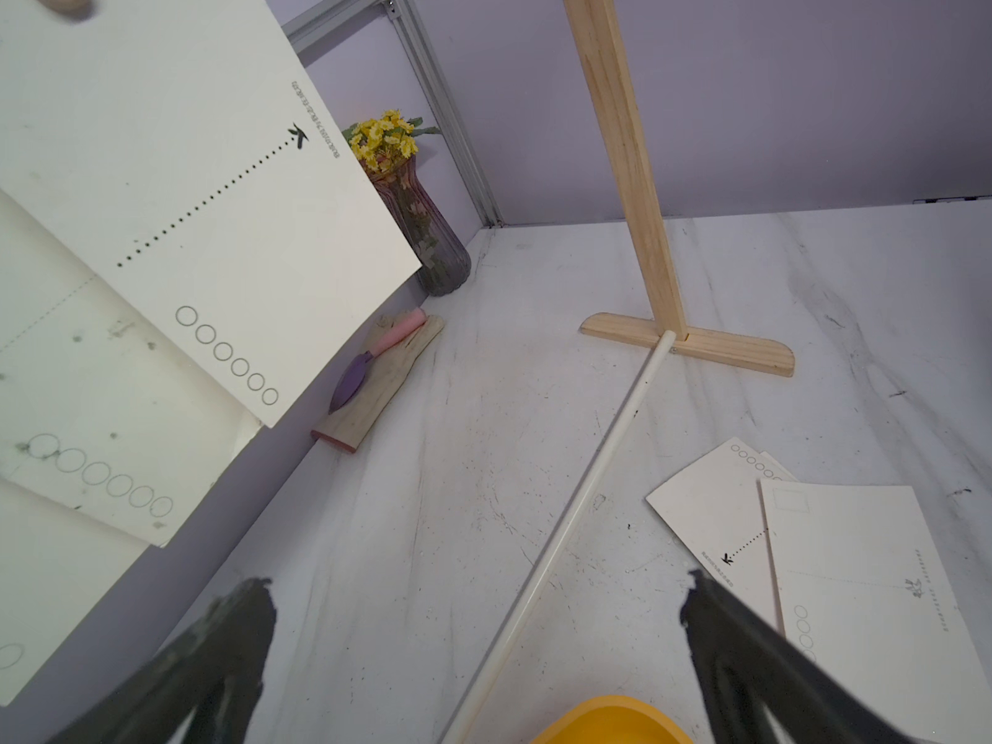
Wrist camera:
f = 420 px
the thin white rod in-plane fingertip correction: 3 centimeters right; 24 centimeters down
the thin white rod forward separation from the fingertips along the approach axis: 15 centimeters
